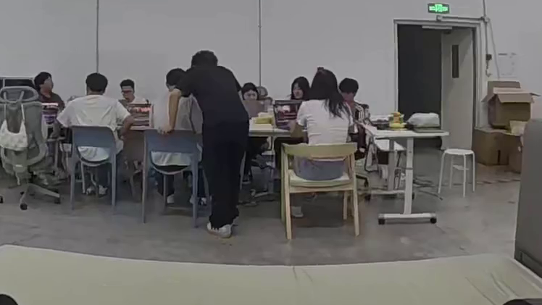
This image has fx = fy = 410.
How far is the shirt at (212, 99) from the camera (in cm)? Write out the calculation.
Real size ≈ 48.6 cm
Edges: (203, 66), (220, 127)
Size in pixels = sqrt((220 - 203)^2 + (127 - 66)^2) = 63 px
Depth = focal length * real size / size in pixels = 410 * 48.6 / 63 = 316.3 cm
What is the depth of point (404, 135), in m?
3.064
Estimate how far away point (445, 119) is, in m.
6.761
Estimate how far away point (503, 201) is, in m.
3.571
